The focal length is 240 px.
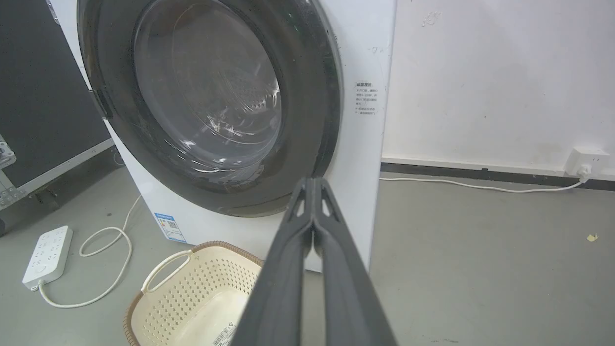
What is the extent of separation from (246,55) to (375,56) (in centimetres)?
20.8

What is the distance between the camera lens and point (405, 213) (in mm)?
813

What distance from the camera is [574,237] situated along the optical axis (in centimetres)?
66.1

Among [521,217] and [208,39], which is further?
[521,217]

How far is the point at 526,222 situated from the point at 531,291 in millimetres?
261

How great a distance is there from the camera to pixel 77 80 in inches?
37.68

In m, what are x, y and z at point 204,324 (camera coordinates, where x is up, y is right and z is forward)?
(-0.351, -0.240, 0.551)

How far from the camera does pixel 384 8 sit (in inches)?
11.12

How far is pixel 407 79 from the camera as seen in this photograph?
2.678ft

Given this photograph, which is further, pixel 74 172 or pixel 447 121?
pixel 74 172

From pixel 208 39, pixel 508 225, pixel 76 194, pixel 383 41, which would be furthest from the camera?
pixel 76 194

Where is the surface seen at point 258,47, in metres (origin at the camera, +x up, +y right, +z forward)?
(0.196, -0.076, 0.370)

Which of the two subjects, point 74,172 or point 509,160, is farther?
point 74,172

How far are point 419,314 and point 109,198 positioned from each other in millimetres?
1234

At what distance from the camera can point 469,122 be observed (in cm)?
82.6

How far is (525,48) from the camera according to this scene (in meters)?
0.681

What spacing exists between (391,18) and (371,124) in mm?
138

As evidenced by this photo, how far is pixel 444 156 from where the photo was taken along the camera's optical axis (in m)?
0.915

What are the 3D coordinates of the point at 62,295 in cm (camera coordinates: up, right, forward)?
(-34.4, -68.6, 63.5)

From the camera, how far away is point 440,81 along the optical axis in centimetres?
79.0

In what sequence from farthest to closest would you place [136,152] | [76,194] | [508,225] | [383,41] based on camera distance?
1. [76,194]
2. [508,225]
3. [136,152]
4. [383,41]

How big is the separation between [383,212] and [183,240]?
25.36 inches

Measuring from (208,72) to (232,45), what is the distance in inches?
3.10
